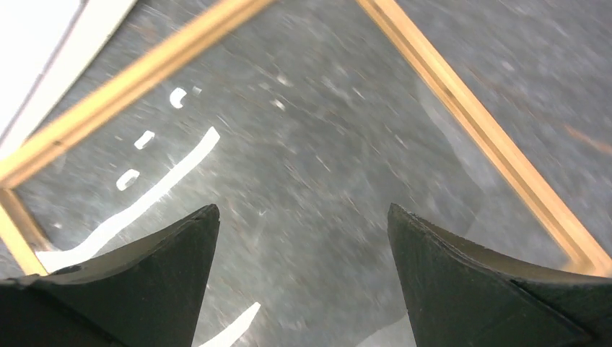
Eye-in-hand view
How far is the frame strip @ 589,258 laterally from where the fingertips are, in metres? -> It's 0.260 metres right.
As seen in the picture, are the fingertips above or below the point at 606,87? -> The fingertips appear below the point at 606,87 in the picture.
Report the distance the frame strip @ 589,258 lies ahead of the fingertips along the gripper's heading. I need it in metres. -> 0.038 metres.
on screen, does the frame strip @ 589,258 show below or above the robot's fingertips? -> In the photo, the frame strip @ 589,258 is below the robot's fingertips.
